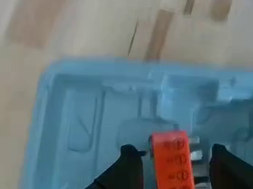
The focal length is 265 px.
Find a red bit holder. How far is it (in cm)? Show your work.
Pixel: (173, 183)
Edges: (157, 187), (194, 182)
Span in the image = sqrt((194 - 157)^2 + (187 - 182)^2) = 37 px
Physical span: about 1.7 cm
Distance from the camera = focal length * physical span / span in the image = 265 * 1.7 / 37 = 12.2 cm
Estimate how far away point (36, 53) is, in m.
0.160
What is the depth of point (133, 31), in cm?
16.2
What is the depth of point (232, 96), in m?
0.135
